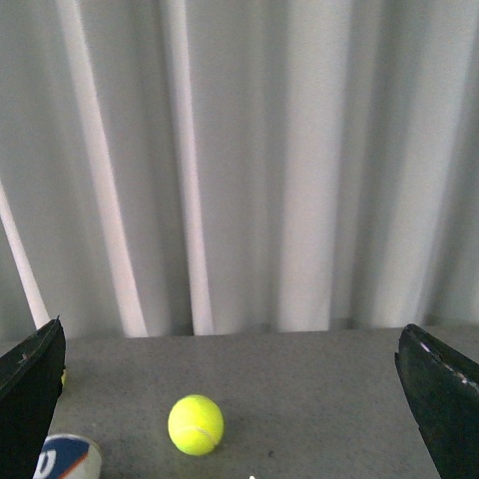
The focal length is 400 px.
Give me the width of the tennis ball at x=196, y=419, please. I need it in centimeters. I'd estimate 6.5cm.
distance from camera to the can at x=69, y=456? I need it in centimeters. Close to 41.6cm.
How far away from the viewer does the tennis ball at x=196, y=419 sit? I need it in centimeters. That's 45.9cm.
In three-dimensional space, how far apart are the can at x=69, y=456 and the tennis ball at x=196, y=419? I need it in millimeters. It's about 142mm.
